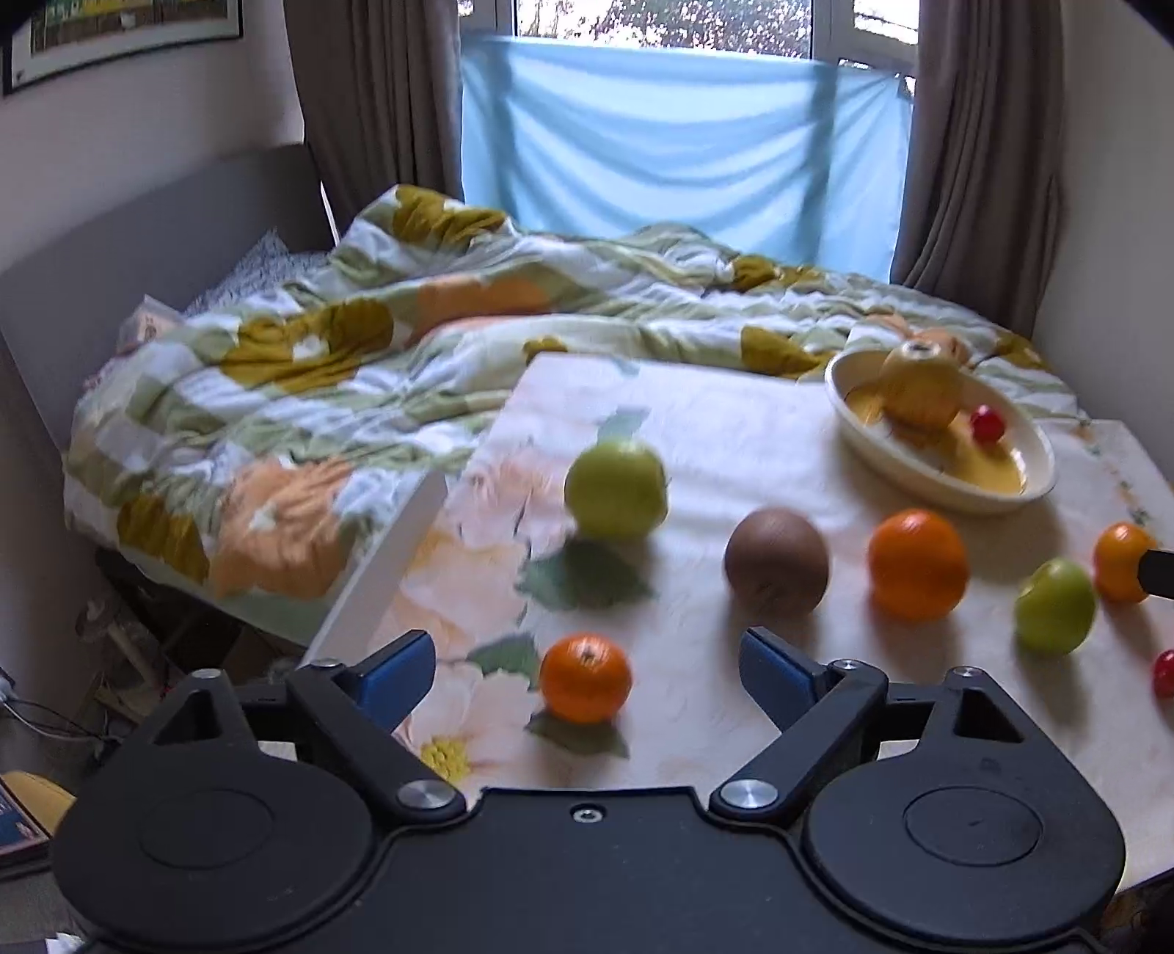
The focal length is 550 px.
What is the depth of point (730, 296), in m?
1.05
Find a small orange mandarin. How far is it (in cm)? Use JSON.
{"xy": [585, 677], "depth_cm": 20.1}
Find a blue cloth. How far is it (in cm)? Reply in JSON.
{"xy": [780, 157], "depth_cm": 123.0}
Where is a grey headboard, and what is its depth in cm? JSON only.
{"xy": [177, 240], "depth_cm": 83.9}
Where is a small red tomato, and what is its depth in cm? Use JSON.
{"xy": [988, 425], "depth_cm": 34.3}
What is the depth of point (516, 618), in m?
0.26
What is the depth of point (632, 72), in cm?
114.1
